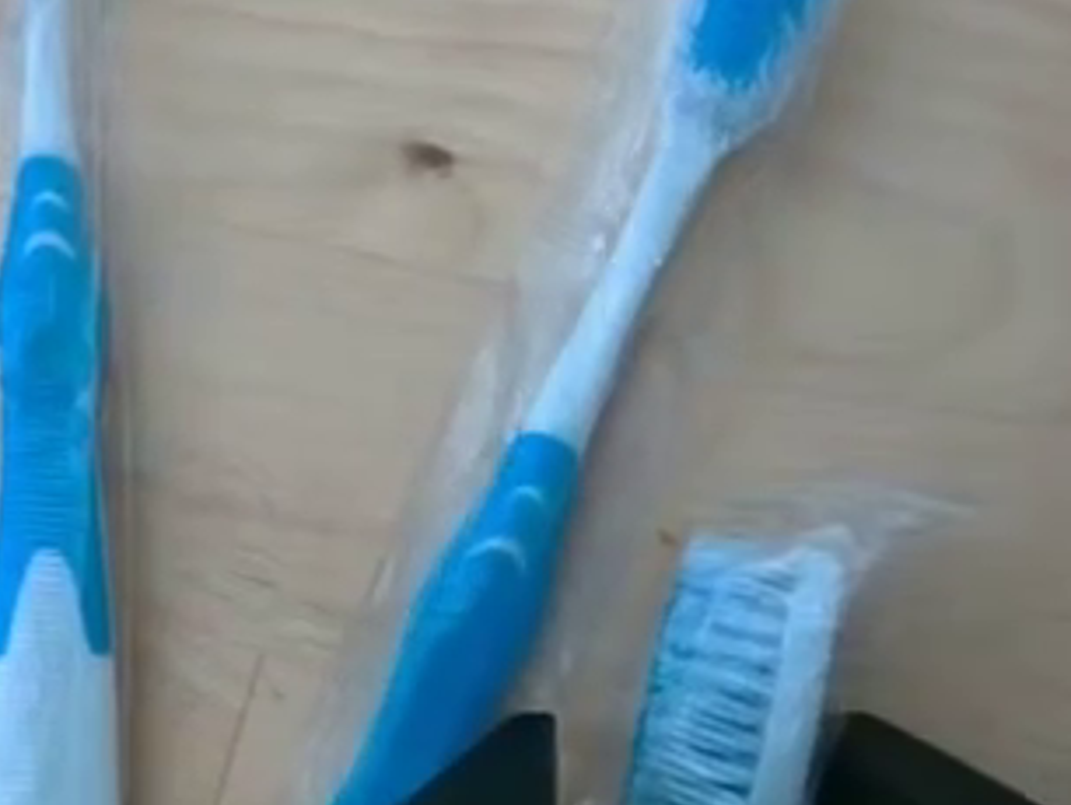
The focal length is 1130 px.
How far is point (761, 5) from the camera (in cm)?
11.6
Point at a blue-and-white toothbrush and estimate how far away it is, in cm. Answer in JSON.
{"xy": [743, 645], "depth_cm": 11.0}
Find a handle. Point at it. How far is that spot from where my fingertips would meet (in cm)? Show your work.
Where the fingertips would meet: pixel (692, 750), depth ≈ 10.9 cm
Handle: pixel (481, 607), depth ≈ 11.8 cm
Ahead = object depth − fingertip depth = 11.8 − 10.9 = 0.9 cm
Right of the fingertips ≈ -2.1 cm
Down from the fingertips ≈ -1.3 cm
Total distance = √(ahead² + right² + down²) = √(0.9² + (-2.1)² + (-1.3)²) = 2.6 cm
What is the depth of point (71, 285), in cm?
13.2
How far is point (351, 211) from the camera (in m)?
0.13
